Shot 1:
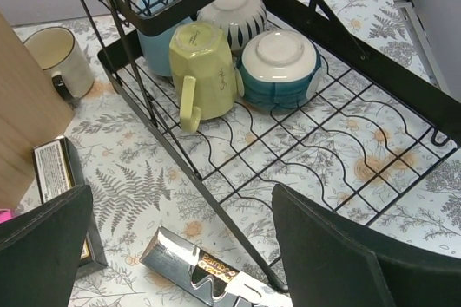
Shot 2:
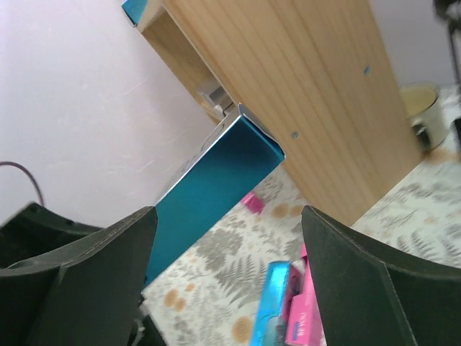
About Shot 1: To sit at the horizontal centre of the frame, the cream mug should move right.
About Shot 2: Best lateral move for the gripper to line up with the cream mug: right.
